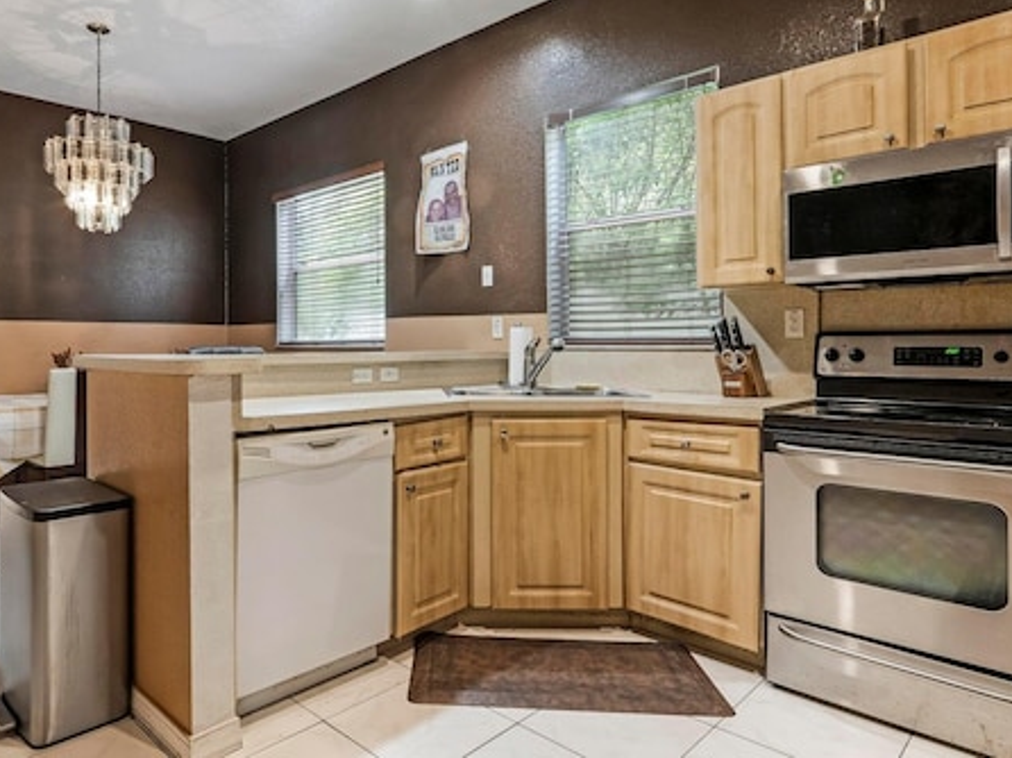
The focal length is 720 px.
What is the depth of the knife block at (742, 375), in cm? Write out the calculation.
Edges: (715, 354), (769, 395)
Real span ≈ 26.2 cm
Span in pixels = √((769 − 715)² + (395 − 354)²) = 68 px
Depth = focal length × real span / span in pixels = 720 × 26.2 / 68 = 277.4 cm
